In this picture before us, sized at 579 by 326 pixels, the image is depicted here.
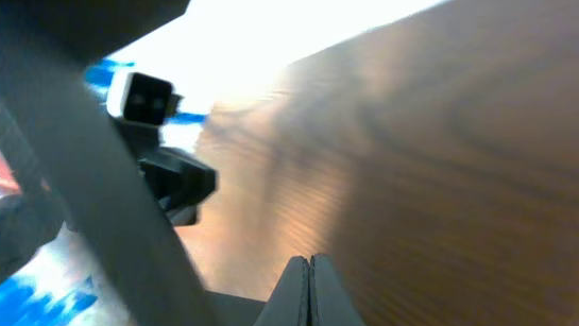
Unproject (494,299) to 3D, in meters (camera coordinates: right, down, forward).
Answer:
(0.098, 0.066, 0.161)

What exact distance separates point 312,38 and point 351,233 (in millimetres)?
300

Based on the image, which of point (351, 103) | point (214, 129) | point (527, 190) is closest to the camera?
point (527, 190)

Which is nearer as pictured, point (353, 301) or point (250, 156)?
point (353, 301)

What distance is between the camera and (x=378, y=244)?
9.39 inches

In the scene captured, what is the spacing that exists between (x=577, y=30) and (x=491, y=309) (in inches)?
5.76

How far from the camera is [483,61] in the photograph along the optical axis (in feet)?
0.690

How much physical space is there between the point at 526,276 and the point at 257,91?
508 millimetres

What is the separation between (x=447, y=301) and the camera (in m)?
0.182

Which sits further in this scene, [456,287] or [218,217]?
[218,217]

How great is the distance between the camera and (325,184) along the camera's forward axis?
0.321 m

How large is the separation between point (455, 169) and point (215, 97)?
0.775 meters

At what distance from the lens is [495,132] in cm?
18.8

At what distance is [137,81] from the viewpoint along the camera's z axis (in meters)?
0.285

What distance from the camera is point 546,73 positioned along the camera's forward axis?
17.3 cm

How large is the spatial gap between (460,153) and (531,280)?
8.0 cm

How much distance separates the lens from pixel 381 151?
26.7 cm

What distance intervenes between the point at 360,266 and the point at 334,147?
0.122m

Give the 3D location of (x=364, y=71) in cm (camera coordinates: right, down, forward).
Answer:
(7.3, -8.8, 32.6)

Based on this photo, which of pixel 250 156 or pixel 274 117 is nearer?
pixel 274 117

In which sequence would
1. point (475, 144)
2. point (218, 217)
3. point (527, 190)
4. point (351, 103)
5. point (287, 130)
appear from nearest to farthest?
point (527, 190)
point (475, 144)
point (351, 103)
point (287, 130)
point (218, 217)

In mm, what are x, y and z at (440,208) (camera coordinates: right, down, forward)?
(91, 27, 204)

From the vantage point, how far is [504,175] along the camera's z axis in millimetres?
176
